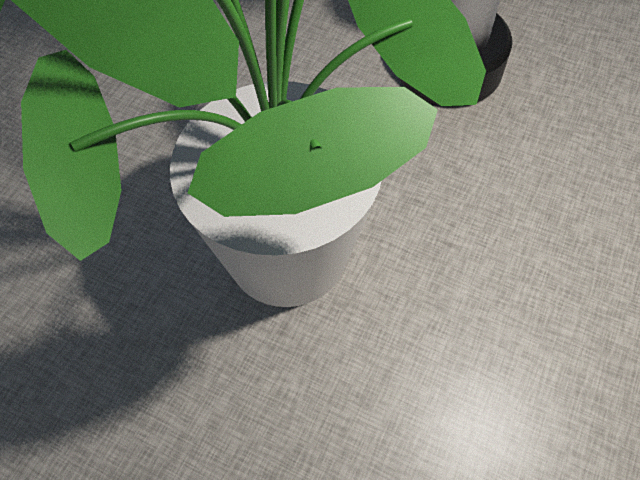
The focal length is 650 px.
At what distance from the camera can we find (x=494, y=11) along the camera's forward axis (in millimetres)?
407

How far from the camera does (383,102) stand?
0.721ft

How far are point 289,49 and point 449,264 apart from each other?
181mm

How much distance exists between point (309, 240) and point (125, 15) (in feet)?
0.504

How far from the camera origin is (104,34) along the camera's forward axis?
15.7 centimetres

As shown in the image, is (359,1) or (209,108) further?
(209,108)

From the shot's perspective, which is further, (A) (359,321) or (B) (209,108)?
(A) (359,321)

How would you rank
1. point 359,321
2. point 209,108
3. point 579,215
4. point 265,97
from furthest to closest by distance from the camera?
1. point 579,215
2. point 359,321
3. point 209,108
4. point 265,97

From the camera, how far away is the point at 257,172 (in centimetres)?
21.2

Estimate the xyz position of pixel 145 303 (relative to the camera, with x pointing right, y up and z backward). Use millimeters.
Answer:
(-102, -37, -383)

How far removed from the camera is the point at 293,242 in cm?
29.4

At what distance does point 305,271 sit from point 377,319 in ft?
0.243

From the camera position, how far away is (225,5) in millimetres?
212

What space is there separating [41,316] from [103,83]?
0.180 meters

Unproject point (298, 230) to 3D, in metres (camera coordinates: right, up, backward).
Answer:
(-0.010, 0.004, -0.298)

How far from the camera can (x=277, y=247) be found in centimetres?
29.3

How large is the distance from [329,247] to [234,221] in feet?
0.149

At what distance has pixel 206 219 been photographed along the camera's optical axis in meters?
0.301

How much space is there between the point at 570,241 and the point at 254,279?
0.199 m

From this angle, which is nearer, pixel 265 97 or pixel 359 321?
pixel 265 97

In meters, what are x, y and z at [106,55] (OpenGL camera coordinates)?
(-0.051, 0.044, -0.157)

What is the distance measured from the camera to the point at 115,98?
1.511ft

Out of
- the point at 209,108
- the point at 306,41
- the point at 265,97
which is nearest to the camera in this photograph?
the point at 265,97
